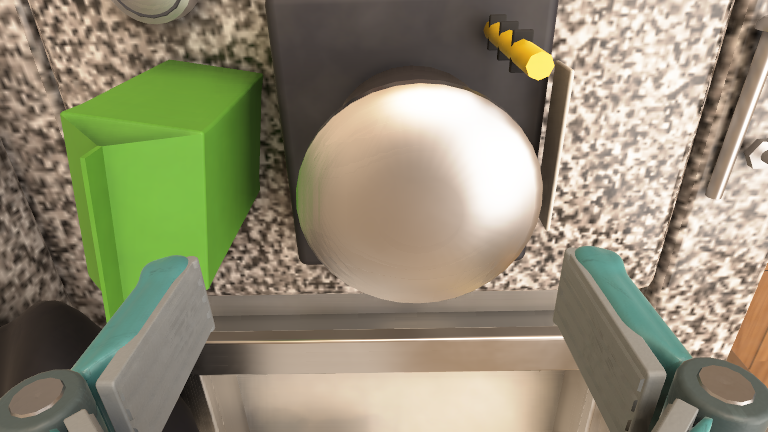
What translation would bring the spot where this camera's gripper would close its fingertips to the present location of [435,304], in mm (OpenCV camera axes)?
(56, 76, 393)

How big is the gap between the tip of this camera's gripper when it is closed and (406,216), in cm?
11.7

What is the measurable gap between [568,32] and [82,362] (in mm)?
352

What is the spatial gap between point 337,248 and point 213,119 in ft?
0.32

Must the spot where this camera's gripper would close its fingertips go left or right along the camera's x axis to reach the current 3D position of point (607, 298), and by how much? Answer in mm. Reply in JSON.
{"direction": "right", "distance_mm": 50}

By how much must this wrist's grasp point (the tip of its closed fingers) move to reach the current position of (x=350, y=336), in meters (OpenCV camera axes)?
(-0.031, 0.094, 0.326)

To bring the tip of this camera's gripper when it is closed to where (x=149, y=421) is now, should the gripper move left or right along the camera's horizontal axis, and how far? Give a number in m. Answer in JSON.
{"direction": "left", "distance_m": 0.049}

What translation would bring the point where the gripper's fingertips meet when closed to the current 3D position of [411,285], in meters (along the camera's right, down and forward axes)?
(0.016, 0.020, 0.140)

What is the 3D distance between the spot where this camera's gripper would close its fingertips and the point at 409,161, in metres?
0.11

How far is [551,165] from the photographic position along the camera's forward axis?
12.72 inches

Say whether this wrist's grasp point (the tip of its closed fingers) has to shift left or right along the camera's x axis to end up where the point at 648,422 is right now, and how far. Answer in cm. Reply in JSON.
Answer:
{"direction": "right", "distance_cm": 5.3}

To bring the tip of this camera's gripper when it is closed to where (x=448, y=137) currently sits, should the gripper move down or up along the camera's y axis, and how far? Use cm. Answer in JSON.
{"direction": "up", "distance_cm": 5.7}

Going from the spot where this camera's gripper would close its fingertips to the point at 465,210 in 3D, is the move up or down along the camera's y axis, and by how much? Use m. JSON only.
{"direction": "up", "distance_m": 0.022}

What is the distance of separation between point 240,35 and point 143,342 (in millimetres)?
296

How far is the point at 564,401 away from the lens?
1.899 feet

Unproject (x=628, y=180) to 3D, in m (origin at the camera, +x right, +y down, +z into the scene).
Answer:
(0.201, -0.029, 0.401)

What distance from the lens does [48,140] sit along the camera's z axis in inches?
15.28

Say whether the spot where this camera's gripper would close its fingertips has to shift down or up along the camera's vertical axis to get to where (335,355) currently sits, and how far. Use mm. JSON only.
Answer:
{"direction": "down", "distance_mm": 114}

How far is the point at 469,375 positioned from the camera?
58.0 cm

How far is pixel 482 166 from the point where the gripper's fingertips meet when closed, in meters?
0.12
